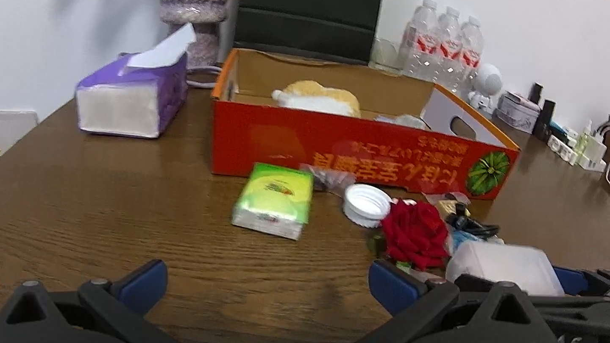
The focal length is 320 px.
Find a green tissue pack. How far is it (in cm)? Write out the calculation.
Location: (273, 200)
Opposite edges: (241, 192), (310, 208)
Span in the image = sqrt((310 - 241)**2 + (208 - 192)**2) = 71 px
Actual span ~ 5.2 cm
Distance = focal length * actual span / span in the image = 320 * 5.2 / 71 = 23.4 cm
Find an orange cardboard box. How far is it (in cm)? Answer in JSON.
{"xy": [254, 145], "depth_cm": 26.5}
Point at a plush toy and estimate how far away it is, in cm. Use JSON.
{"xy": [322, 96], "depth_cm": 32.7}
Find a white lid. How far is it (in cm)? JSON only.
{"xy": [366, 204], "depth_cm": 24.7}
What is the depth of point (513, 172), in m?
0.398
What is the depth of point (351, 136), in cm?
26.0
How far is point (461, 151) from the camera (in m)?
0.270
